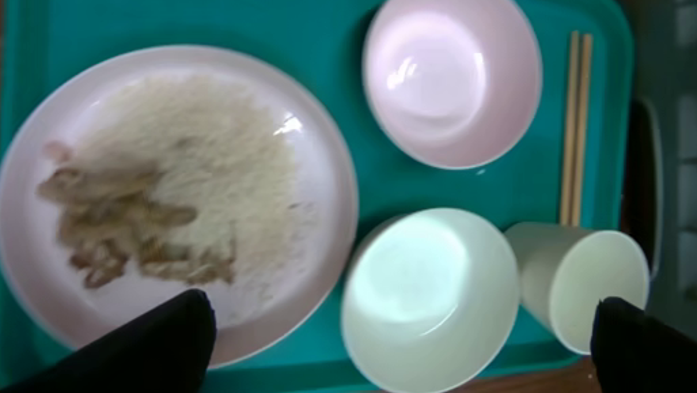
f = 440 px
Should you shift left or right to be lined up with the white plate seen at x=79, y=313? left
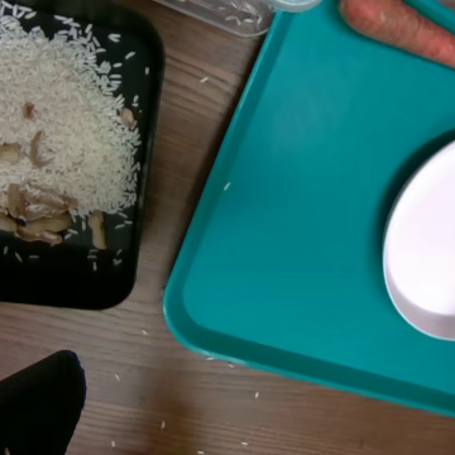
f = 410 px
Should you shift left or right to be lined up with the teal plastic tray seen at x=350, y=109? right
